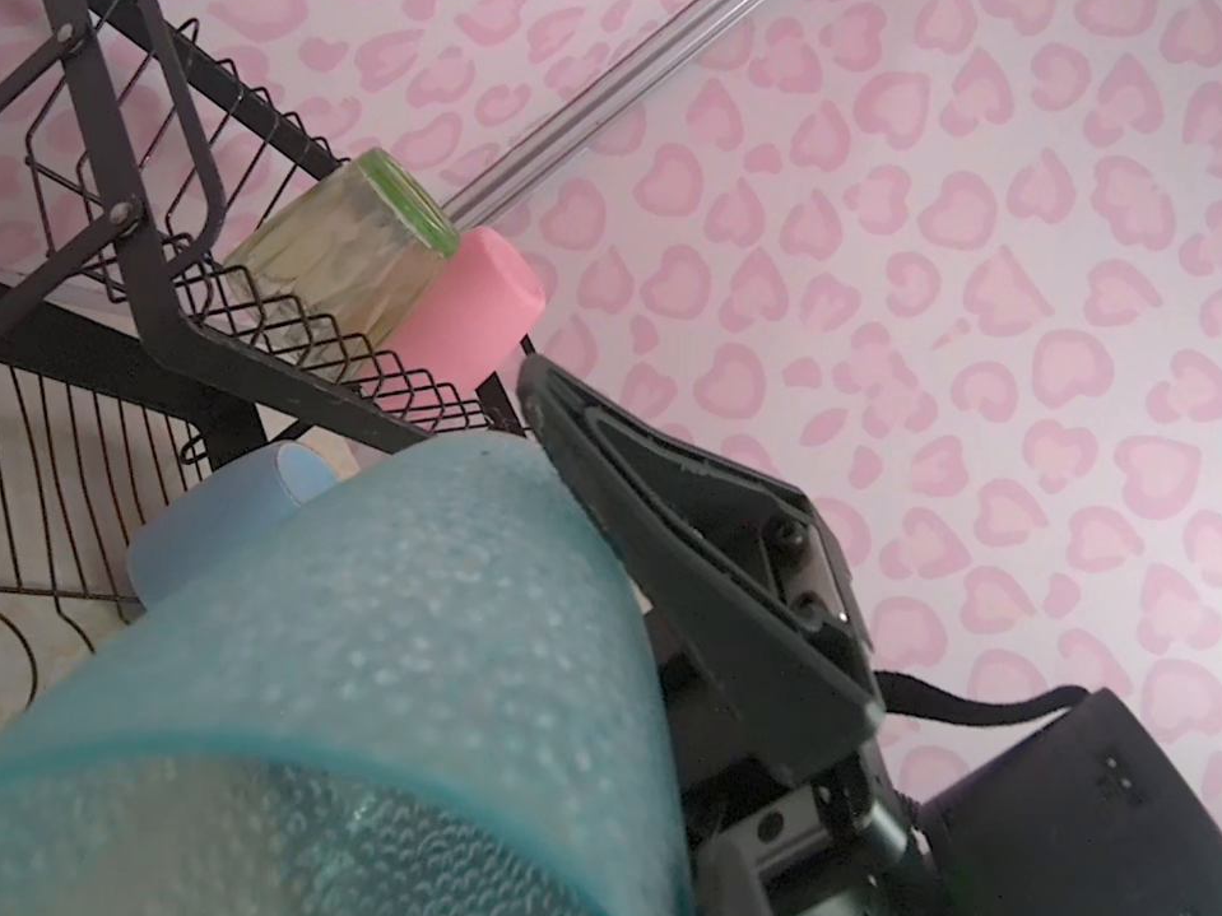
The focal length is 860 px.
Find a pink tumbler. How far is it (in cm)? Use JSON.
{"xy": [483, 302], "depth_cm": 48.3}
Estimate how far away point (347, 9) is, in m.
0.606
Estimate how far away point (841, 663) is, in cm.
15.1
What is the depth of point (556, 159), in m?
0.880
